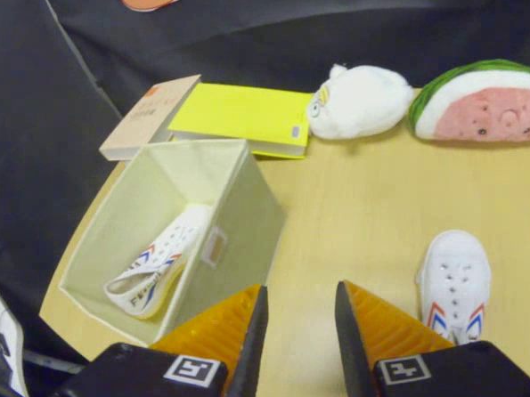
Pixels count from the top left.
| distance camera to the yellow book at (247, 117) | 52.2 centimetres. |
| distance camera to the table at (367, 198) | 44.0 centimetres. |
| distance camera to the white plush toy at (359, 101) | 46.4 centimetres. |
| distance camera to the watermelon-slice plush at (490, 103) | 37.8 centimetres. |
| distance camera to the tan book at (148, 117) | 54.7 centimetres. |
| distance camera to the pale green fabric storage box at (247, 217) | 33.0 centimetres. |
